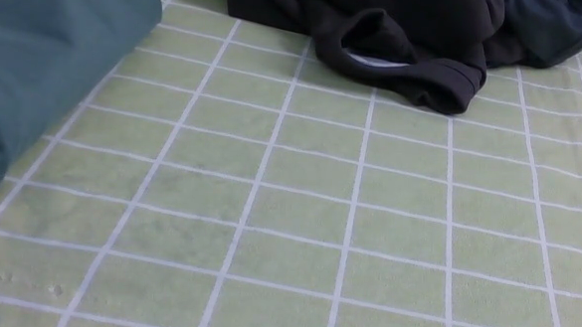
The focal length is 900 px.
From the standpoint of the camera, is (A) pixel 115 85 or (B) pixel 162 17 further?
(B) pixel 162 17

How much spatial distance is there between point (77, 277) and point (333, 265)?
105 millimetres

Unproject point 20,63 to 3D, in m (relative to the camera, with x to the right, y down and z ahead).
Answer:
(-0.116, -0.043, 0.412)

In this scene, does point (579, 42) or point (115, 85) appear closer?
point (115, 85)

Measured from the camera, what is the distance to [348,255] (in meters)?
0.399

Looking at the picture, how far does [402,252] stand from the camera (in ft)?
1.334

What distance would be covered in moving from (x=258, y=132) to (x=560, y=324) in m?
0.190

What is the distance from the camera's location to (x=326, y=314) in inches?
14.21

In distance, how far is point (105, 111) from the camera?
475mm

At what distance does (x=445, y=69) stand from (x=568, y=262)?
16.4 centimetres

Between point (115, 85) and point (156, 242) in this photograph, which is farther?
point (115, 85)

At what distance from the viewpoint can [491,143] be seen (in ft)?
1.683

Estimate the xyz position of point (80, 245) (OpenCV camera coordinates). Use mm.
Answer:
(-85, 34, 378)

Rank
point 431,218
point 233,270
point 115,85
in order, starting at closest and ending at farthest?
point 233,270, point 431,218, point 115,85

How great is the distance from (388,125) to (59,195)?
0.624ft

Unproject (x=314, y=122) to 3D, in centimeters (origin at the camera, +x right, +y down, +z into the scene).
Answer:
(1.3, -2.2, 50.2)

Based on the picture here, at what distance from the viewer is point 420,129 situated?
20.26 inches

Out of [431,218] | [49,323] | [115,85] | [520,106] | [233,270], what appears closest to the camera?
[49,323]

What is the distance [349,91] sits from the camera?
542 millimetres

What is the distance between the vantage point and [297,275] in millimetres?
381

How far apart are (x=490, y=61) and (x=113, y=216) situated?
11.74 inches

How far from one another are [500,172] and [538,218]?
43 millimetres

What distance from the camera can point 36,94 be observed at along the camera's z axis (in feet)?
1.331
